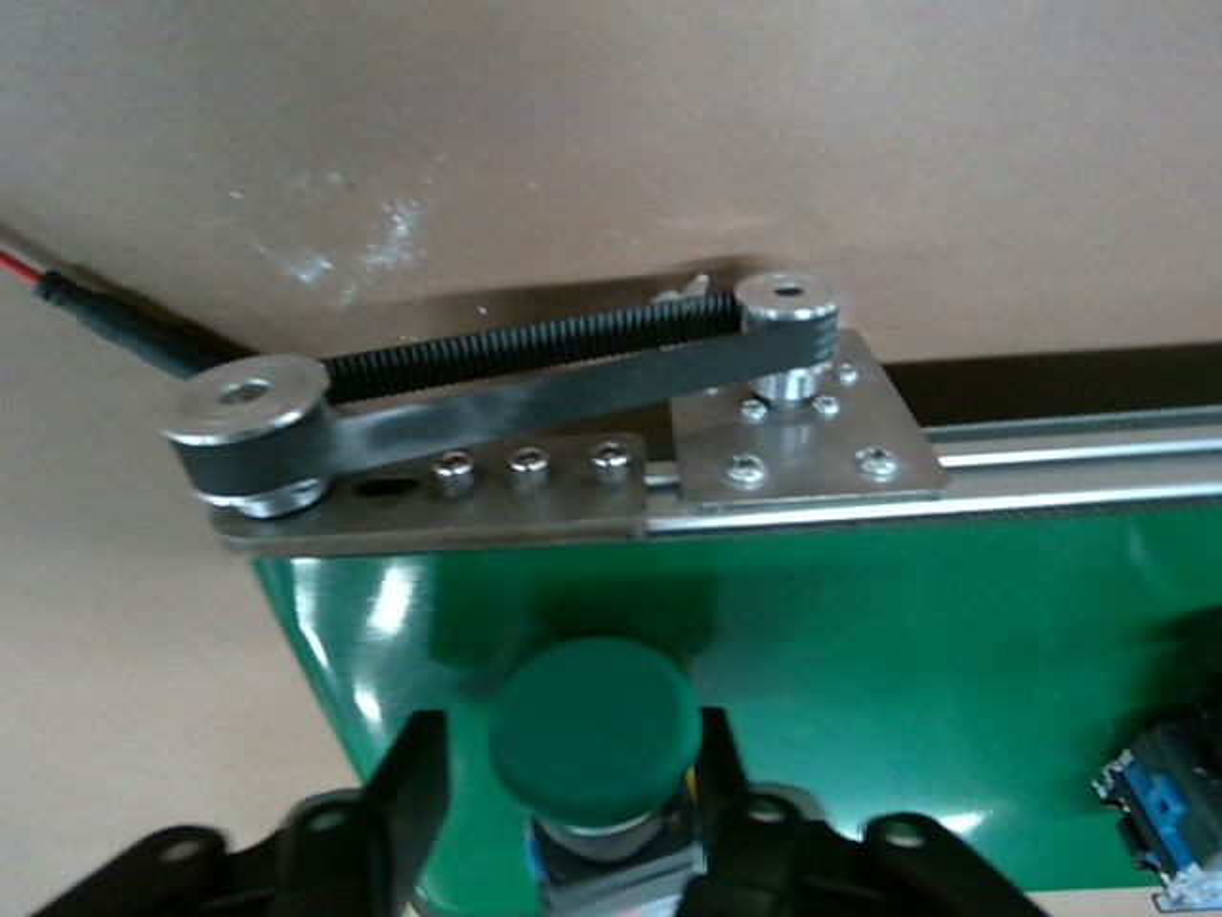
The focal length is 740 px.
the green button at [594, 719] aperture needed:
4 cm
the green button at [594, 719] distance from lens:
13 cm
